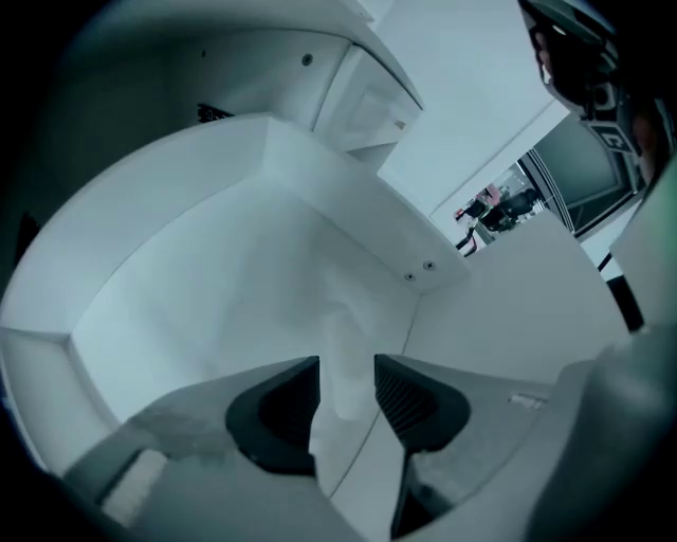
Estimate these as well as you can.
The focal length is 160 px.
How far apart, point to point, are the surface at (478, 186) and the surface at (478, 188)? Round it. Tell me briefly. About 1 centimeter apart.
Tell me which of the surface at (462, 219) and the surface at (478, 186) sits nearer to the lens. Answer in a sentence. The closer one is the surface at (478, 186).
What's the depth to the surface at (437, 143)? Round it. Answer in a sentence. It's roughly 61 centimeters from the lens.
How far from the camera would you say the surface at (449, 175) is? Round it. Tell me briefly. Close to 69 centimeters.
